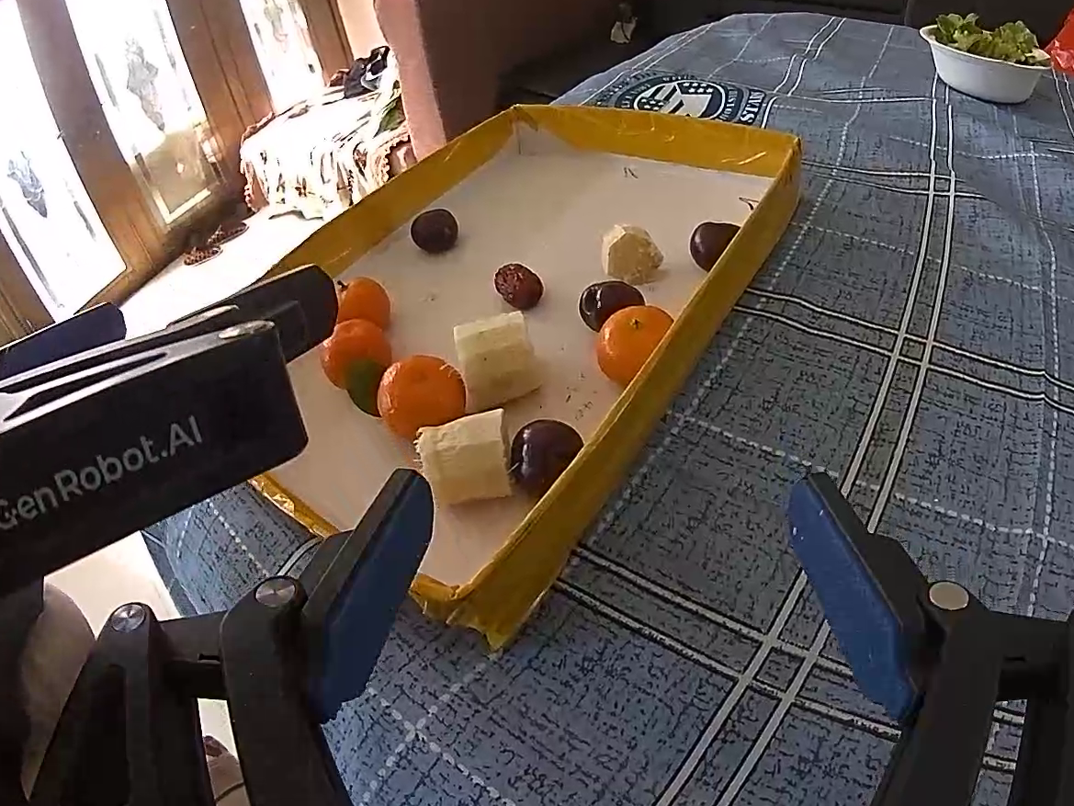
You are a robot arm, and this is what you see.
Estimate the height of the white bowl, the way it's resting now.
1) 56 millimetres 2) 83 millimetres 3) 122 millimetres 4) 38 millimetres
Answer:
1
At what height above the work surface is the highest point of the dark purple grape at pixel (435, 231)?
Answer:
25 millimetres
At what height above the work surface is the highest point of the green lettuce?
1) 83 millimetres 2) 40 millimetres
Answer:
1
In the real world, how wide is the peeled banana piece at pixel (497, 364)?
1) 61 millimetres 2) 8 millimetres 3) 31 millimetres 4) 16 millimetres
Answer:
3
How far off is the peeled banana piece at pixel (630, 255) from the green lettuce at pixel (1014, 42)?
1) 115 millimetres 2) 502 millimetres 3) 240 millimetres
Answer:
2
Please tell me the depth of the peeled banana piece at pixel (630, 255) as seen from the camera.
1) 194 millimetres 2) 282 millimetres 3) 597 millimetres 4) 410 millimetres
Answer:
2
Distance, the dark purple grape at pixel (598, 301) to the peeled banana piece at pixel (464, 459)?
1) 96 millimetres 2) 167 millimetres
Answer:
1
